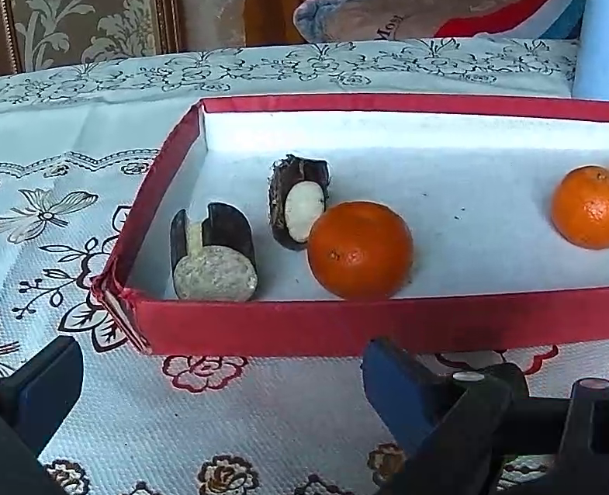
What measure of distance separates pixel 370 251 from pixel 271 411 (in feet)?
0.237

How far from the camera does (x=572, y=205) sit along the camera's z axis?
0.255m

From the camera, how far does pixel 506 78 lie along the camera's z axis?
19.71 inches

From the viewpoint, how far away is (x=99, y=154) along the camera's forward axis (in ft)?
1.198

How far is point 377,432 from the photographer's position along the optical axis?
18.4 cm

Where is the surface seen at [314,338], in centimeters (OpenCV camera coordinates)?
(0.4, 3.2, 20.1)

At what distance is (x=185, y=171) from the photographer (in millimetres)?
309

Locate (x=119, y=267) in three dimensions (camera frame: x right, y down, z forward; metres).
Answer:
(-0.068, 0.008, 0.207)

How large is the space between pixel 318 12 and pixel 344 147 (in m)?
0.863

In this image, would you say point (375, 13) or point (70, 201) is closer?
point (70, 201)

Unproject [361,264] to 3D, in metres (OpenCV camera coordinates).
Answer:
(0.022, 0.006, 0.224)

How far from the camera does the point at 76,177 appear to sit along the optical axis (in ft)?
1.109

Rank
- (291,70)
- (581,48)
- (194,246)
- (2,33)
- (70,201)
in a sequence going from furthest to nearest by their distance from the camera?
(2,33) → (291,70) → (581,48) → (70,201) → (194,246)

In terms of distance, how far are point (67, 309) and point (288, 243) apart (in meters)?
0.102

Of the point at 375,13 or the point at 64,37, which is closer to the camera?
the point at 64,37

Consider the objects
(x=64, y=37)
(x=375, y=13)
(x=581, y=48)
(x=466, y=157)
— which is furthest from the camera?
(x=375, y=13)

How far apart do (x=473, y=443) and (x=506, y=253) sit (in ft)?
0.656

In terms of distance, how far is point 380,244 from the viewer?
0.741 feet

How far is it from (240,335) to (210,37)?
3.519 feet

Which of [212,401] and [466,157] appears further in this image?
[466,157]

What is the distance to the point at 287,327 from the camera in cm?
19.6

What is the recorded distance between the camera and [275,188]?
257mm

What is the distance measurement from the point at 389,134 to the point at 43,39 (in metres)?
0.690
